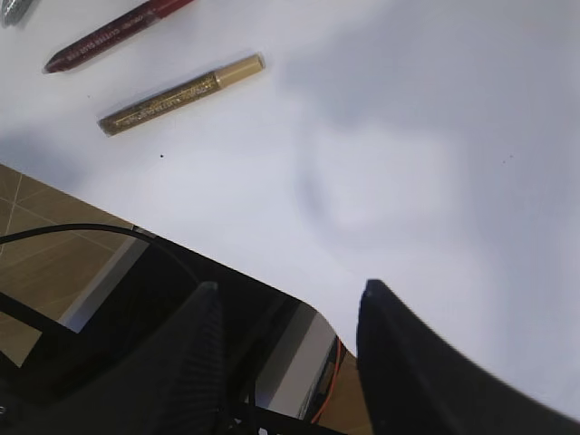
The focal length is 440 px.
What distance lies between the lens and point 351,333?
328 millimetres

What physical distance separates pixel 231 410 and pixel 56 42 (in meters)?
0.353

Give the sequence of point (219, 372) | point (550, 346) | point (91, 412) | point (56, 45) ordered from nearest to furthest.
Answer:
1. point (91, 412)
2. point (219, 372)
3. point (550, 346)
4. point (56, 45)

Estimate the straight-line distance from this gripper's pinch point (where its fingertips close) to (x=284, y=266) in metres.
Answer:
0.211

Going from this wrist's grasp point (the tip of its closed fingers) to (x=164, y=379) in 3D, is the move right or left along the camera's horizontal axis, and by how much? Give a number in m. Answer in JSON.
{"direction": "left", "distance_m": 0.020}

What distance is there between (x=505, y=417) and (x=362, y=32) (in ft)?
0.898

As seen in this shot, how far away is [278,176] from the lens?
32.2 cm

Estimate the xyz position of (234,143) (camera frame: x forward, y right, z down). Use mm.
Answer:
(325, -42, -41)

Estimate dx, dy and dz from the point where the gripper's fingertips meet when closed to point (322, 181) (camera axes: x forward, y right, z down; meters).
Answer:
(0.195, 0.023, -0.039)

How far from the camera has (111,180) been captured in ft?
1.145

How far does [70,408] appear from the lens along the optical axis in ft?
0.218

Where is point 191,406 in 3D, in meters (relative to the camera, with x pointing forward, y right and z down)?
(0.088, -0.020, 0.040)

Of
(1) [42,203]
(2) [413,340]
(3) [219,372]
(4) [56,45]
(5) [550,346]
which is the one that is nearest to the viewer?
(2) [413,340]

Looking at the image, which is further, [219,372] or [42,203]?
[42,203]

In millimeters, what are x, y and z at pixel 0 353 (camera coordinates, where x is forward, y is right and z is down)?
(489, -318, 168)

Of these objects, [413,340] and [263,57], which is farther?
[263,57]

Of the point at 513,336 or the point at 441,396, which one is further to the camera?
the point at 513,336

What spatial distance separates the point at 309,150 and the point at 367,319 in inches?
8.57

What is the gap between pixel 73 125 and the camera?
13.71 inches

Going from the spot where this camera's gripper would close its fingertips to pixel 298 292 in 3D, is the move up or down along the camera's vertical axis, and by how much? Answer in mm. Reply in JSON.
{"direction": "down", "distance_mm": 43}

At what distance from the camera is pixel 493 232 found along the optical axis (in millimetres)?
299

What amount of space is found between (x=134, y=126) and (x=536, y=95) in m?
0.276

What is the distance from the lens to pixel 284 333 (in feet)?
2.336

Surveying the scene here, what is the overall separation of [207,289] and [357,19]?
0.793ft

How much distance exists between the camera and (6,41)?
13.73 inches

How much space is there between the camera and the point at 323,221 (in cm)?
32.0
